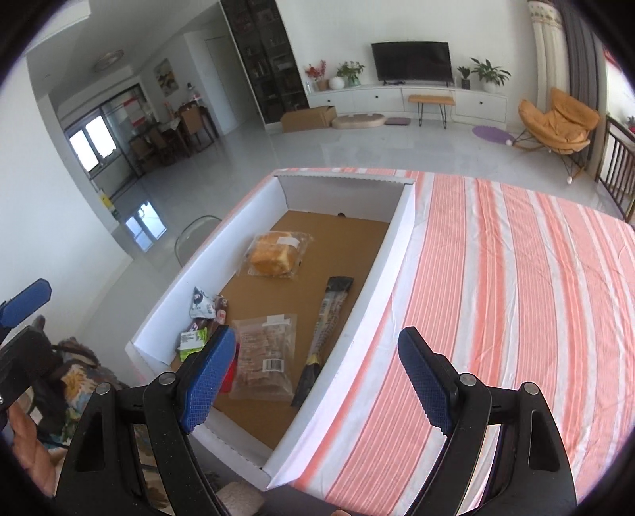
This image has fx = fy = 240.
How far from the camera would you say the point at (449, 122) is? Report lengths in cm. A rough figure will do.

205 centimeters

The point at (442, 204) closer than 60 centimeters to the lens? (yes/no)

yes

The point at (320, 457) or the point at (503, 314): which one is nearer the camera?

the point at (320, 457)

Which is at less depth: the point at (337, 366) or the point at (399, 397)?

the point at (337, 366)

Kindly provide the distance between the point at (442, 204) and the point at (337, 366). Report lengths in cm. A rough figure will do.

43 centimeters

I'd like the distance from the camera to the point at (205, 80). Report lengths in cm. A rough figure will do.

300 centimeters

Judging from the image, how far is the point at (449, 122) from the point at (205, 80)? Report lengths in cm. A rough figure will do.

379 centimeters

